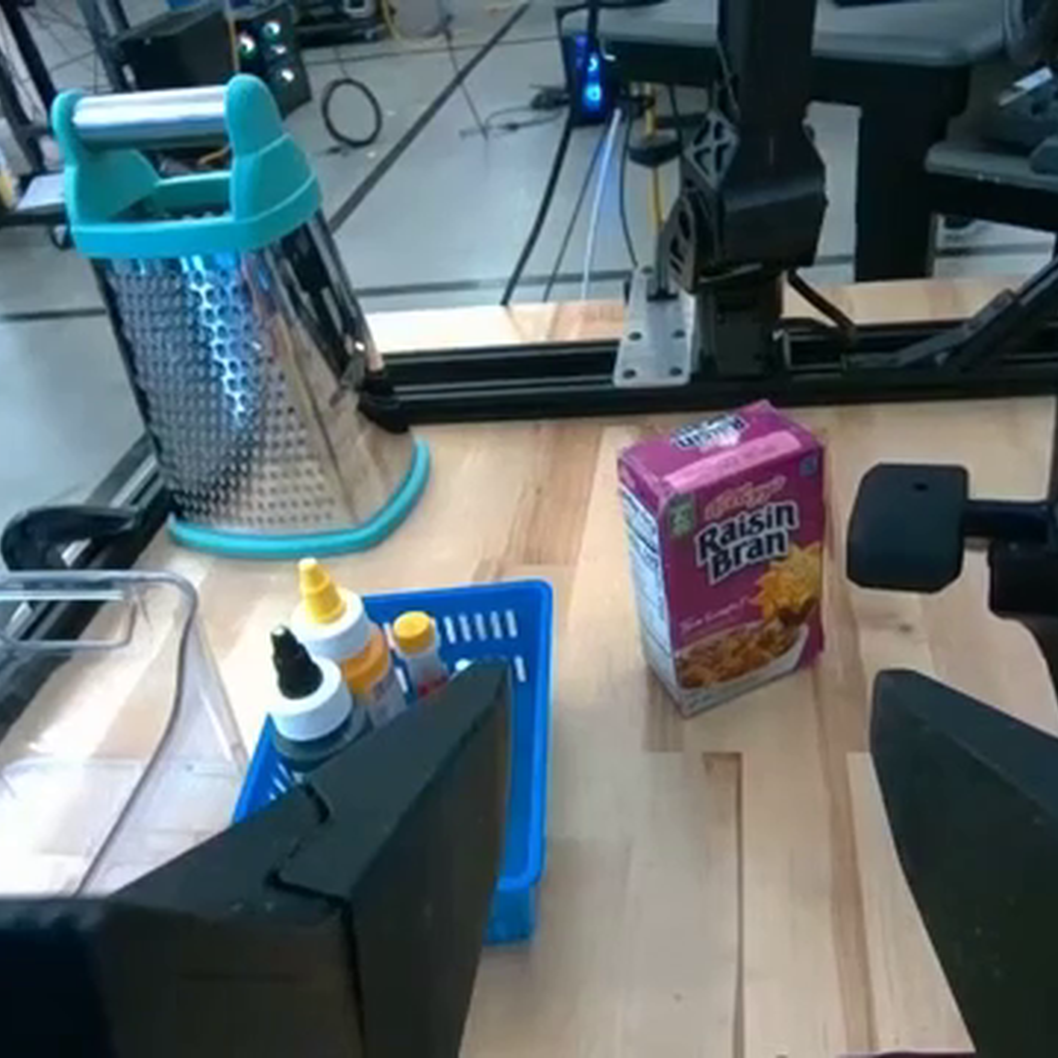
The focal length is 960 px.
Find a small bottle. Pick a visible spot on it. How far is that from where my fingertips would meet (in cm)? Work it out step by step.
Where the fingertips would meet: at (696, 704), depth ≈ 11.0 cm
Small bottle: at (321, 724), depth ≈ 32.6 cm
Ahead = object depth − fingertip depth = 32.6 − 11.0 = 21.6 cm
Right of the fingertips ≈ -10.8 cm
Down from the fingertips ≈ 4.5 cm
Total distance = √(ahead² + right² + down²) = √(21.6² + (-10.8)² + 4.5²) = 24.6 cm
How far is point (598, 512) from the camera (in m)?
0.55
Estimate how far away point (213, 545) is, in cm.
55.7
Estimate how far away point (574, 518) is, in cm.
54.8
